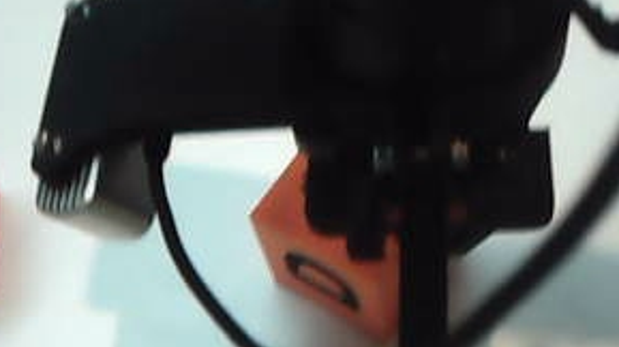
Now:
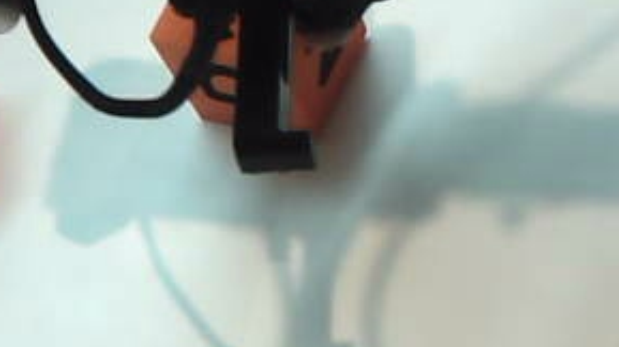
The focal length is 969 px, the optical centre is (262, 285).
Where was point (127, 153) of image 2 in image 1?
[146, 262]
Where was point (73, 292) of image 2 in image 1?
out of view
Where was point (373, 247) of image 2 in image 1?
out of view
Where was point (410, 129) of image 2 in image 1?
hidden
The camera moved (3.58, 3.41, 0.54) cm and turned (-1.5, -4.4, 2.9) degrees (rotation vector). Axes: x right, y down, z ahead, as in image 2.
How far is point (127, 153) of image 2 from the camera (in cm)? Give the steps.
Match in image 1: (146, 262)
Lens distortion: small
Without the rotation = (146, 262) rotated by (1.5, 4.4, -2.9) degrees = (219, 241)
Shift in x = 219 - 127 = 92 px
Pixels from centre = 219 - 262 = -43 px
Depth = (focal length * move right - pixels from centre * move ahead) / shift = (969 * 3.58 - (-43) * 0.54) / 92 = (3469.02 - (-23.22)) / 92 = 3492.24 / 92 = 38.0 cm
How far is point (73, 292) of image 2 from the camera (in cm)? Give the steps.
Match in image 1: out of view, so can't triangulate
Depth by eye ≈ 36.0 cm
